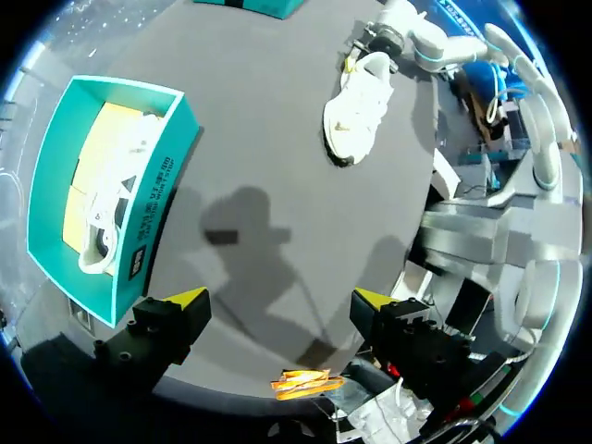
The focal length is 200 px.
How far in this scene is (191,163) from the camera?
32.0cm

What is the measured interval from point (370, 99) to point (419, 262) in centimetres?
90.7

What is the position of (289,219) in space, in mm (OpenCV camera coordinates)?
(-2, -4, 385)

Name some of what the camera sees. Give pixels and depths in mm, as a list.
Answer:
- beige shoe (359, 107): 316 mm
- box (147, 208): 234 mm

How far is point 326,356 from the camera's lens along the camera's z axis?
46.3cm

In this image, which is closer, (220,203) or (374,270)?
(220,203)

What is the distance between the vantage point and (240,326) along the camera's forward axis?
0.385 metres

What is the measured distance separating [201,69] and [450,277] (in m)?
1.426

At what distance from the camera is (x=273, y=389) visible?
1.434 ft

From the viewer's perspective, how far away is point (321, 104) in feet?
1.228

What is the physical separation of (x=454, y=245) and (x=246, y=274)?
79.2 cm

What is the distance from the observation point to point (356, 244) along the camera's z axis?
0.437 meters

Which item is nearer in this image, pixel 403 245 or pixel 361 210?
pixel 361 210

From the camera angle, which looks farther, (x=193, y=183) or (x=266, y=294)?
(x=266, y=294)

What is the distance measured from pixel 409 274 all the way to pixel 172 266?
96.3 centimetres

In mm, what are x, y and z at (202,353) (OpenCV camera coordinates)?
(-216, 326, 366)

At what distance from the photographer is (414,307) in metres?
0.068

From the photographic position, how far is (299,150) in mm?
374
